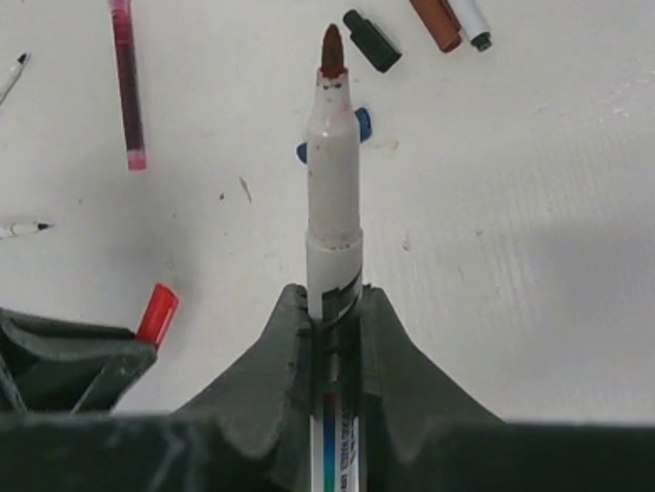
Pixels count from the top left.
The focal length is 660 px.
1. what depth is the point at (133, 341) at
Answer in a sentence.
The depth of the point at (133, 341) is 336 mm.
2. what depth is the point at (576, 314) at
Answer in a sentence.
The depth of the point at (576, 314) is 286 mm.
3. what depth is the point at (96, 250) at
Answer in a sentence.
The depth of the point at (96, 250) is 415 mm.
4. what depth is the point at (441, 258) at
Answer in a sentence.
The depth of the point at (441, 258) is 312 mm.
